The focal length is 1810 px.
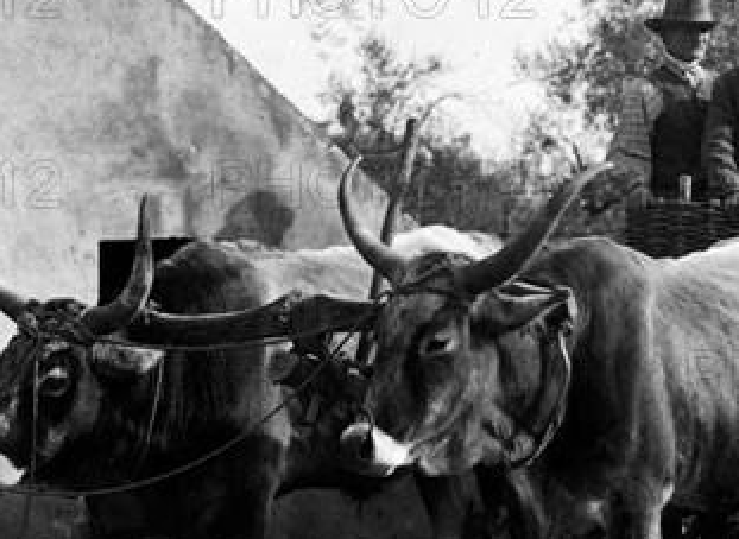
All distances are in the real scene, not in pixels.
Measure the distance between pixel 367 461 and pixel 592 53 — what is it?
2031 cm

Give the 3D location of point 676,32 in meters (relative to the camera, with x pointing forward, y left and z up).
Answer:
(9.46, -1.61, 1.25)

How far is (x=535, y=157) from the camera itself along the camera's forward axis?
2487 cm

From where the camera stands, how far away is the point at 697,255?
297 inches

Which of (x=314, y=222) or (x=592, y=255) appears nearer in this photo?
(x=592, y=255)

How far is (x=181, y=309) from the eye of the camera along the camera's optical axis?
24.4 feet

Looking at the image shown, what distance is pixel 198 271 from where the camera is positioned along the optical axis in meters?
7.55

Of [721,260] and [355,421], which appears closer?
[355,421]

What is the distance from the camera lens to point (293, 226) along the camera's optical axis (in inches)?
367

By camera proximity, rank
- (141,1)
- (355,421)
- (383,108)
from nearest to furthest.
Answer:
(355,421) → (141,1) → (383,108)

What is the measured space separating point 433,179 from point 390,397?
1624cm

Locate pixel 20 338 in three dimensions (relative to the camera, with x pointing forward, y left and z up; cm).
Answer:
(686, 132, -26)

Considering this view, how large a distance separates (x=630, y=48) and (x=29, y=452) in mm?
19196

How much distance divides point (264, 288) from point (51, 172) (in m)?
1.45

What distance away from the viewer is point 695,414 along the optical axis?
6.77 meters

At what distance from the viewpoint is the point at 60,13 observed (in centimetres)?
852

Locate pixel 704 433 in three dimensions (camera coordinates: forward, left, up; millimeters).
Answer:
(6816, -1274, -624)

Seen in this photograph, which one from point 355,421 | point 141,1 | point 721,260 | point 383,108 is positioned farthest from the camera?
point 383,108

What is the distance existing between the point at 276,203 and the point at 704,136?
2.22 meters

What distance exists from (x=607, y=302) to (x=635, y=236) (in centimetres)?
168

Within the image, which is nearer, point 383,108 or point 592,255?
point 592,255

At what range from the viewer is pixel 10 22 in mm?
8358

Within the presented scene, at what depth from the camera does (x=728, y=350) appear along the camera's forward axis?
22.8 ft
